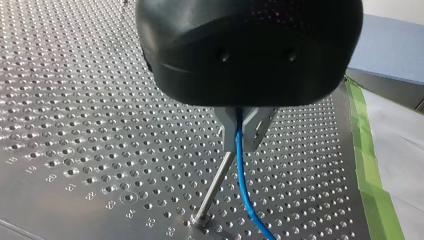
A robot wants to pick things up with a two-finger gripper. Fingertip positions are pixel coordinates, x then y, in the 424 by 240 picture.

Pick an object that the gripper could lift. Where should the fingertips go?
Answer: [[201, 175], [232, 190]]

